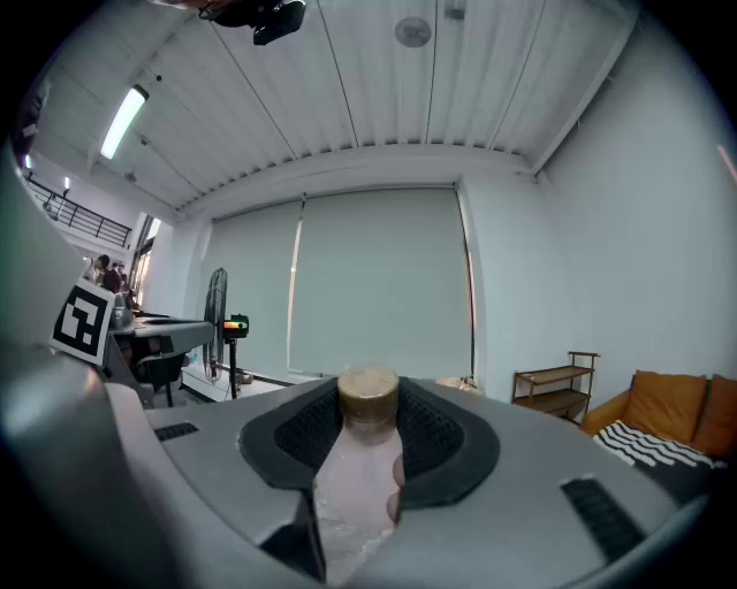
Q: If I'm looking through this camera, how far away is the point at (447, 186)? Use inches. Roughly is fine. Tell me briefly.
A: The distance from the camera to the point at (447, 186) is 66 in.
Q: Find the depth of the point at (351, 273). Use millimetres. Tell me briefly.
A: The point at (351, 273) is at a depth of 1660 mm.
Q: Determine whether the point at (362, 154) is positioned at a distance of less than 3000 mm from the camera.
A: yes
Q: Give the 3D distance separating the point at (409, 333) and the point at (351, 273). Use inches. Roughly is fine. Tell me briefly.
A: The Euclidean distance from the point at (409, 333) to the point at (351, 273) measures 31 in.
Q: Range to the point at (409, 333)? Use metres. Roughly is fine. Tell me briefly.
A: From the lens, the point at (409, 333) is about 1.51 m away.
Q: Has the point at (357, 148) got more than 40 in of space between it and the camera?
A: yes
